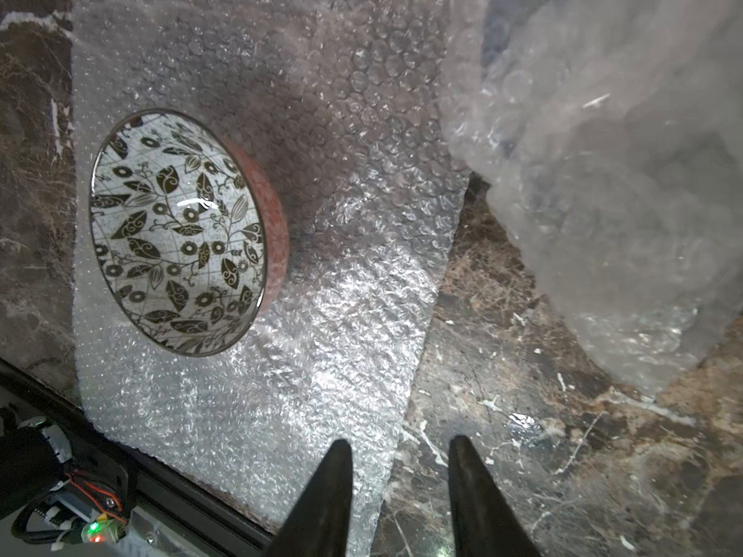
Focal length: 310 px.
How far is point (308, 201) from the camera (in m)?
0.201
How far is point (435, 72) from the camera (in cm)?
16.7
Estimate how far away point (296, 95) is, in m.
0.191
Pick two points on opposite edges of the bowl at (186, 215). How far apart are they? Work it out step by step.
True size ≈ 11.8 cm
Edge pixels: (99, 151), (264, 310)
Size in pixels = sqrt((264 - 99)^2 + (310 - 151)^2) = 229 px
